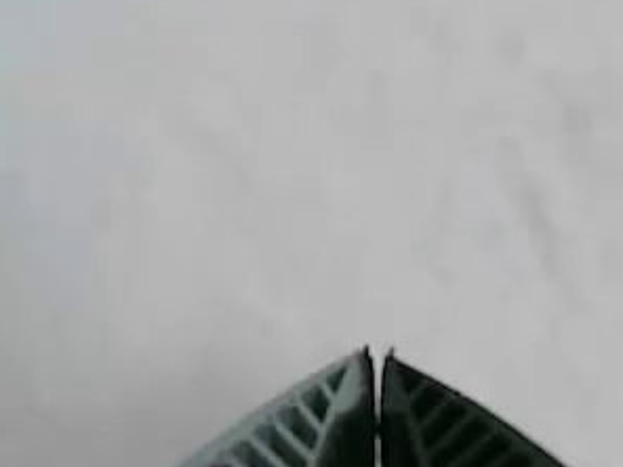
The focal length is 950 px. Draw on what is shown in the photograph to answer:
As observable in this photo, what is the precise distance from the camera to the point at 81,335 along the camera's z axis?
207mm

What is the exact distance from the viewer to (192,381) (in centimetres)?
19.6

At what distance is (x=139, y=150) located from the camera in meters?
0.214

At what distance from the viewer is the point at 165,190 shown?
0.210 m

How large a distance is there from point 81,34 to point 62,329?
0.069 m

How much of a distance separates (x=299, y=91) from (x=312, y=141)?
0.040 ft

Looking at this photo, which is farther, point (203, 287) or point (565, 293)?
point (203, 287)

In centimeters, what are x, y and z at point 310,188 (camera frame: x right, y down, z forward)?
(0.0, -0.9, 19.8)

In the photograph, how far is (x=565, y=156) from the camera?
181mm

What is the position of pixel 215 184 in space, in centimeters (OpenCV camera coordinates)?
(-2.0, -1.1, 20.6)

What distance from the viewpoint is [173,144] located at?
21.2cm

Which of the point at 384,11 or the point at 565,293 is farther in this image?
the point at 384,11

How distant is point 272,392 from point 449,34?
0.081 m

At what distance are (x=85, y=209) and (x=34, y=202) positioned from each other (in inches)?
0.51

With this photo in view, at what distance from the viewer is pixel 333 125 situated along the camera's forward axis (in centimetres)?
20.0

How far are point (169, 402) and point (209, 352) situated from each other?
0.013 meters

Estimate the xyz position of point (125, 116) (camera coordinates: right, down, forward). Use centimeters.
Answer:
(-4.1, -2.6, 21.8)

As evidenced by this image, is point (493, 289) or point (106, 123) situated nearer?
point (493, 289)

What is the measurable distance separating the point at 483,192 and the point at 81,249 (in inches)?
3.48

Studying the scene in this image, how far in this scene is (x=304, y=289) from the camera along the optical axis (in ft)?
0.632

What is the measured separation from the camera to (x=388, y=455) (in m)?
0.120
